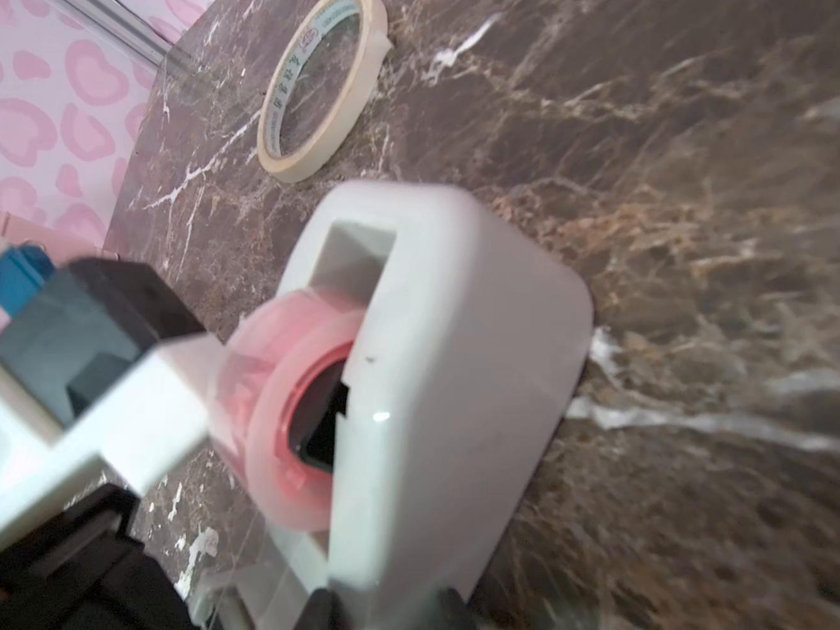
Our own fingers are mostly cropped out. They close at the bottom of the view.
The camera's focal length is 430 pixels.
Measured at the fingertips, my distance to the tape dispenser at column 439, row 383 is 5.3 centimetres.
